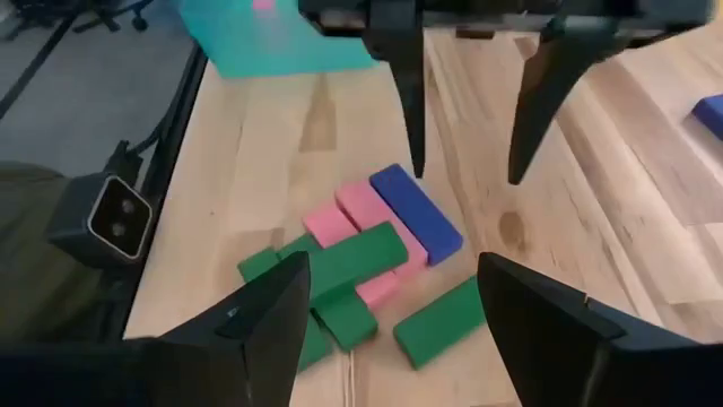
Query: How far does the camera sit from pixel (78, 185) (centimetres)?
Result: about 21.8 cm
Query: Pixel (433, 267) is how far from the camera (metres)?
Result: about 0.233 m
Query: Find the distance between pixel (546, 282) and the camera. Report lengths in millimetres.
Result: about 85 mm
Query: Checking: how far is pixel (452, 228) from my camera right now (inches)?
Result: about 9.2 in
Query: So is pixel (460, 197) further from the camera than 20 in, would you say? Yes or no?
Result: no
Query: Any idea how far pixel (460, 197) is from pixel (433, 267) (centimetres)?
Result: about 5.9 cm
